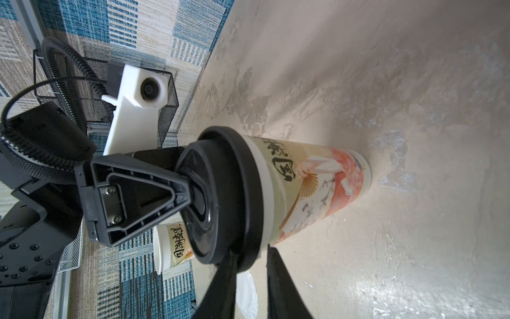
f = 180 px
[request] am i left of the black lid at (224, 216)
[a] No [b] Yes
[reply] a
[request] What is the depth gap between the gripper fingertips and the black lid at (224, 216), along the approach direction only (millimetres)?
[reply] 6 mm
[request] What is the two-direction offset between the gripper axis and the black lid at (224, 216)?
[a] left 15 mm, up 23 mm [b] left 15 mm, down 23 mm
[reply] a
